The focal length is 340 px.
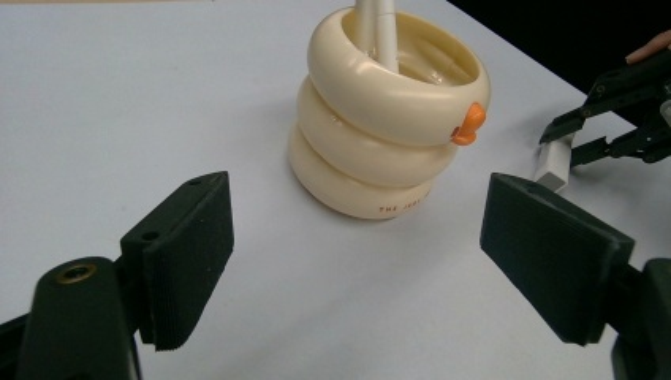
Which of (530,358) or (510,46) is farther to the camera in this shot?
(510,46)

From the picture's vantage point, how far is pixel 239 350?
0.510 ft

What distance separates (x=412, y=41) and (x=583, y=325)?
192mm

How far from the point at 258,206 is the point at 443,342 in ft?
0.427

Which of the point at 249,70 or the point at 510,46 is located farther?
the point at 510,46

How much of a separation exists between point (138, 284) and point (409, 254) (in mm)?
174

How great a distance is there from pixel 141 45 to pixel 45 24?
0.228 feet

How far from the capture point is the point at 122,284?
0.065 meters

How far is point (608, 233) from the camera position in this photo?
7.0 centimetres

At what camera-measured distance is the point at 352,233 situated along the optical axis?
215mm

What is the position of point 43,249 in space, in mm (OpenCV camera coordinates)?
(-137, 29, 161)

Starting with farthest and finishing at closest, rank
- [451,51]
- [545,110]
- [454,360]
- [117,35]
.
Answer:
[545,110] → [117,35] → [451,51] → [454,360]

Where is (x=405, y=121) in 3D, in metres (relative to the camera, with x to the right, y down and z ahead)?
(0.033, -0.032, 0.159)

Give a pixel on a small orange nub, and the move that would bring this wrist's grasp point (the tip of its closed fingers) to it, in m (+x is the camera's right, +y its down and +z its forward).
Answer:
(472, 124), offset (0.056, -0.038, 0.053)

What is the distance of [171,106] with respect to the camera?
0.804 ft

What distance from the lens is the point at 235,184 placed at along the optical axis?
0.706ft

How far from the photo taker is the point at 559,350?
20.1 centimetres

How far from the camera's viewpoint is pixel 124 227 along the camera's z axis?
178 millimetres
